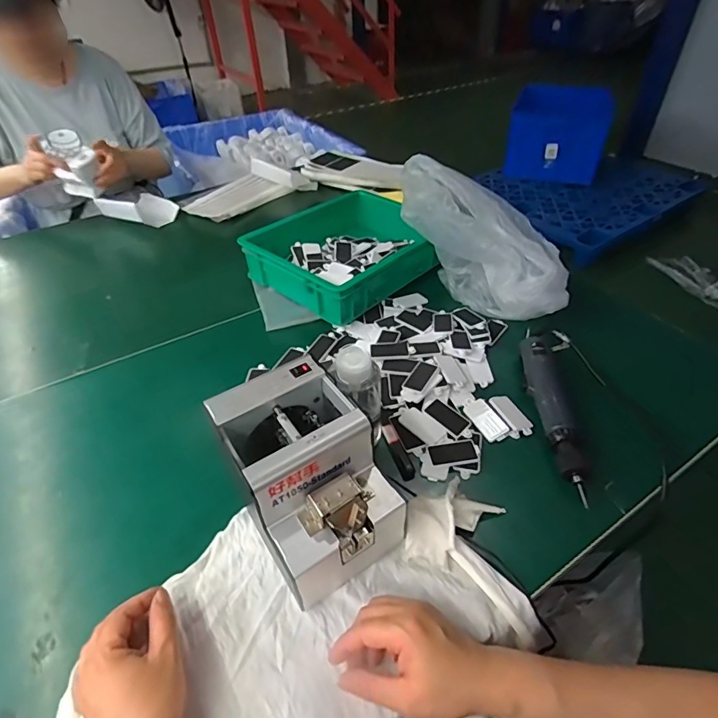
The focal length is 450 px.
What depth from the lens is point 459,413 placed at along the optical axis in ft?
1.97

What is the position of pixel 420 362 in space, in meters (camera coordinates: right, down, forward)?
(0.090, 0.004, 0.652)

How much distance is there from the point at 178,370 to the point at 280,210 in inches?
23.90

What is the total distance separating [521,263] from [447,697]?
0.56 metres

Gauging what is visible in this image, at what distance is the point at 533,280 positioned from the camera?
0.66m

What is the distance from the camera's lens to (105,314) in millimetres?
816

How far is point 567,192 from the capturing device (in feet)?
7.80

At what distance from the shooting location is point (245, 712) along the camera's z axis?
1.255 ft

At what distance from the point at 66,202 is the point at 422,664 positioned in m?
1.27

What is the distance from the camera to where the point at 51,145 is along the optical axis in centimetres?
105.6

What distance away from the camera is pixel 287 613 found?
43.5cm

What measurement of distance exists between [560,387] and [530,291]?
15.3 centimetres

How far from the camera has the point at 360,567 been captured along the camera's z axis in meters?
0.47

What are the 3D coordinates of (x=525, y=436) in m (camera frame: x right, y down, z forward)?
(0.215, 0.099, 0.573)

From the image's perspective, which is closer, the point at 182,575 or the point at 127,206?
the point at 182,575

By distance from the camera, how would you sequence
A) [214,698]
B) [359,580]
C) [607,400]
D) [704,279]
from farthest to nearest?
[704,279], [607,400], [359,580], [214,698]

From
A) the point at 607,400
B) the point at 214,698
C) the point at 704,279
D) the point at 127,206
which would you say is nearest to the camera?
the point at 214,698

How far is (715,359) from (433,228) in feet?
1.60

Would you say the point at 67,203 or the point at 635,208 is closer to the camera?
the point at 67,203

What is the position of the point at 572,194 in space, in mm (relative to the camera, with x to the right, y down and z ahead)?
(1148, -891, 2373)

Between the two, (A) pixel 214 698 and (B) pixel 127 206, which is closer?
(A) pixel 214 698

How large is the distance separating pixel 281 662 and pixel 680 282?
2.33 metres

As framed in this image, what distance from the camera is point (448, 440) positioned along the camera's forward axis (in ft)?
1.87
